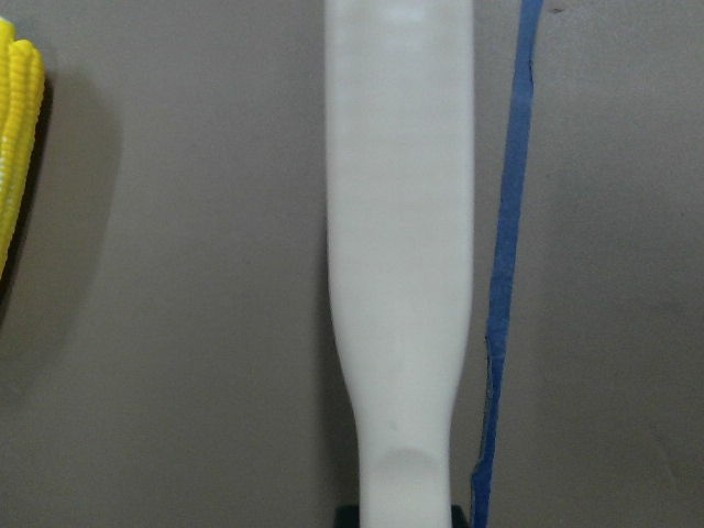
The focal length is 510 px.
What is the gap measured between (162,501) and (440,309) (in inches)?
7.83

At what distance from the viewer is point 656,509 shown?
221 millimetres

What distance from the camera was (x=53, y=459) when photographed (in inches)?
10.92

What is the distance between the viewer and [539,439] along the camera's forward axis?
0.23 m

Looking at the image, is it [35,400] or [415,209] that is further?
[35,400]

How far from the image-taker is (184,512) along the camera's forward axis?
262 mm

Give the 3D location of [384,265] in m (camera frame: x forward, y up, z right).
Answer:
(0.157, -0.001, 0.010)

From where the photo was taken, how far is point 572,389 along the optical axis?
0.23 meters

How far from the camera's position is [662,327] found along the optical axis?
0.23m

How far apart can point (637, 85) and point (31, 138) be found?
0.31m

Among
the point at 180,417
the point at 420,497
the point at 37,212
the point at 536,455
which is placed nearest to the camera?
the point at 420,497

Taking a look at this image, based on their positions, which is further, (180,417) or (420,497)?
(180,417)

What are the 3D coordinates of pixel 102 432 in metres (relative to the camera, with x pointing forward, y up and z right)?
(0.273, -0.092, -0.135)

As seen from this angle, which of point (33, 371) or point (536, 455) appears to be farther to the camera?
point (33, 371)

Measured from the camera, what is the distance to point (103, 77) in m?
0.29

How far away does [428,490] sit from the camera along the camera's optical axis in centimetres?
15.2

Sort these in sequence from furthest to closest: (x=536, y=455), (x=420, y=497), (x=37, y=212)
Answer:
(x=37, y=212), (x=536, y=455), (x=420, y=497)

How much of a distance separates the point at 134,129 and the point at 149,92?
0.02m

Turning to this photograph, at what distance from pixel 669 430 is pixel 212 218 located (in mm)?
238

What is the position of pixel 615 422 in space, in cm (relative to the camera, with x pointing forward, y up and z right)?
(22.6, -7.2, 11.7)

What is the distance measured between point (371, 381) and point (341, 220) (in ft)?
0.17

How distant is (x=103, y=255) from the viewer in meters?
0.28

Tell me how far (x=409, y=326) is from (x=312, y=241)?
0.11 m
